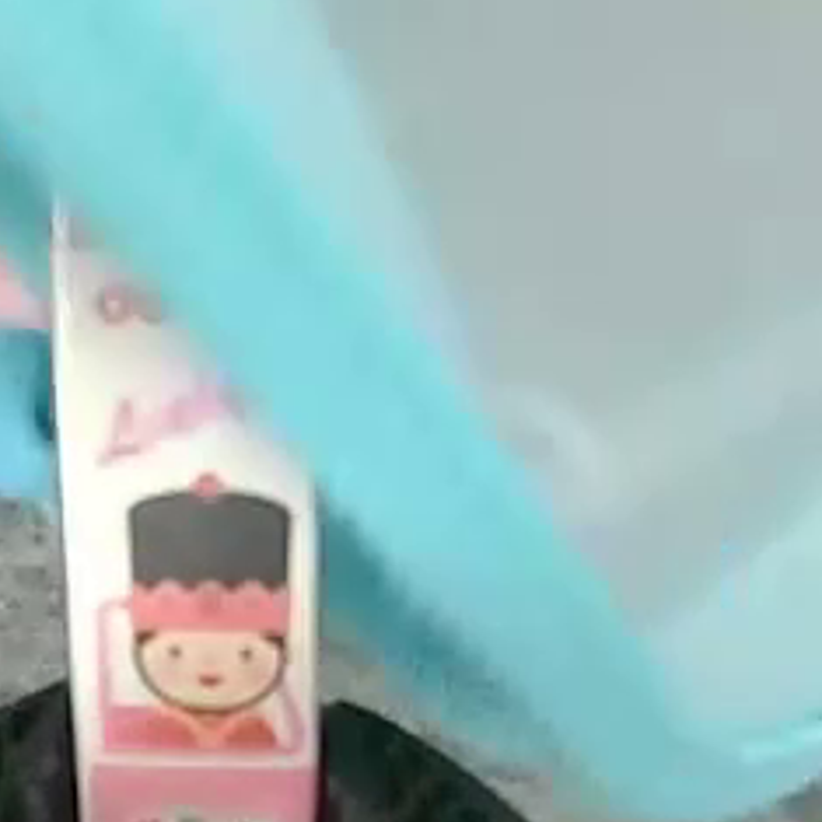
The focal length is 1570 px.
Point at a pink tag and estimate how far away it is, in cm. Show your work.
Location: (190, 540)
Endpoints: (70, 600), (311, 585)
Size in the image = sqrt((311 - 70)^2 + (600 - 585)^2) = 241 px
Real size: about 1.6 cm
Distance = focal length * real size / size in the image = 1570 * 1.6 / 241 = 10.4 cm
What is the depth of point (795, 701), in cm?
13.5
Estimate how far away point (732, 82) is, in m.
0.177
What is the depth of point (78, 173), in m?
0.082
